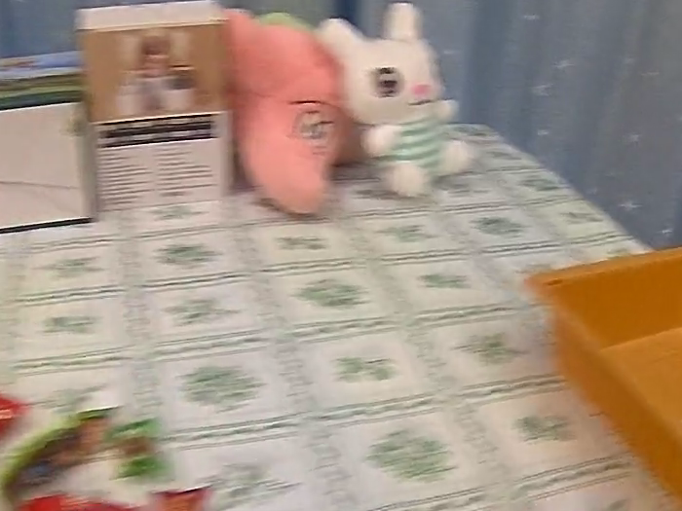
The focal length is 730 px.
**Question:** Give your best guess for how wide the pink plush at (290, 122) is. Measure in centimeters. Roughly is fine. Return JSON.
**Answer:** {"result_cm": 11}

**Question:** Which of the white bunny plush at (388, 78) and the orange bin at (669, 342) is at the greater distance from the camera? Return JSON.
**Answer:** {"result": "white bunny plush"}

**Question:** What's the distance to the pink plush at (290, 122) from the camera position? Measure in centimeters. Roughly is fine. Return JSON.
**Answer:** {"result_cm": 69}

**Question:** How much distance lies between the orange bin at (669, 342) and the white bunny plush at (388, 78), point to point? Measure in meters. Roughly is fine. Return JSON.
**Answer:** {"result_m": 0.36}

